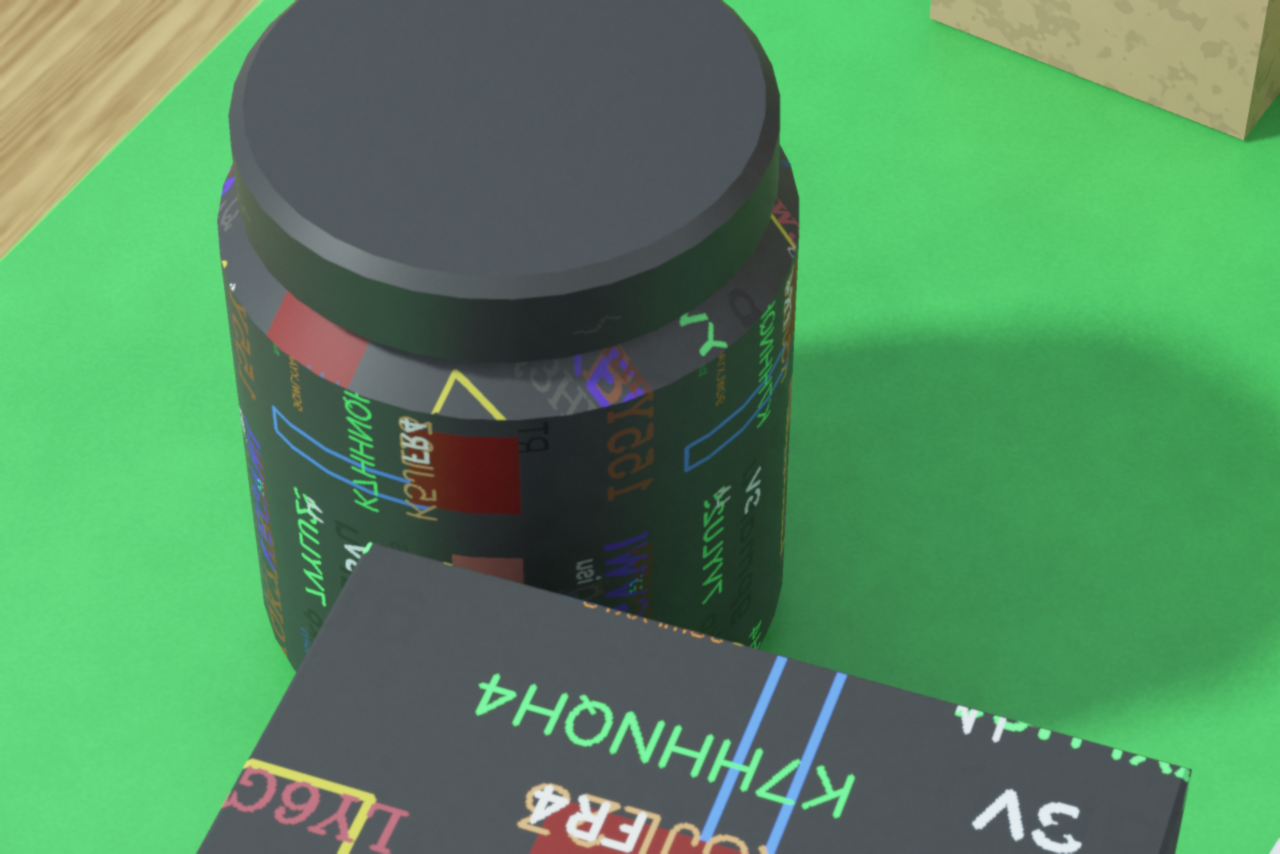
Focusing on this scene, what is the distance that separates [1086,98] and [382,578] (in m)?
0.208

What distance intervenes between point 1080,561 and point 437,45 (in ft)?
0.439

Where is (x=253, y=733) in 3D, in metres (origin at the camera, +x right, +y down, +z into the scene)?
(-0.055, 0.044, 0.475)

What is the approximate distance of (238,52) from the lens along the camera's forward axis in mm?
578

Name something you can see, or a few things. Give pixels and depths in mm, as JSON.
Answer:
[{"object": "jar", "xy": [515, 302], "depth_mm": 402}]

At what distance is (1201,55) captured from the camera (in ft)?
1.820

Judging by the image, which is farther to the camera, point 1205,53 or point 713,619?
point 1205,53

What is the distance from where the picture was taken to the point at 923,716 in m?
0.395

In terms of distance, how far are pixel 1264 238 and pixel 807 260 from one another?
0.248ft

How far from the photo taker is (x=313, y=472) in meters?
0.434

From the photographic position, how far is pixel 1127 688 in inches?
18.94

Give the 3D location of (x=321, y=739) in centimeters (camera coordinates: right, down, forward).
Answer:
(-3.8, 3.7, 39.2)

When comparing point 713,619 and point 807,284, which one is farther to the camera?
point 807,284

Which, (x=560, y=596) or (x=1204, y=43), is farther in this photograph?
(x=1204, y=43)

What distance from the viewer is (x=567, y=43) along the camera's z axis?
16.97 inches

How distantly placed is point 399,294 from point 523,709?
0.173ft

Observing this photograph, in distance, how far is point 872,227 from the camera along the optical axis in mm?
548

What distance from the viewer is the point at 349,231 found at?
40.7 centimetres
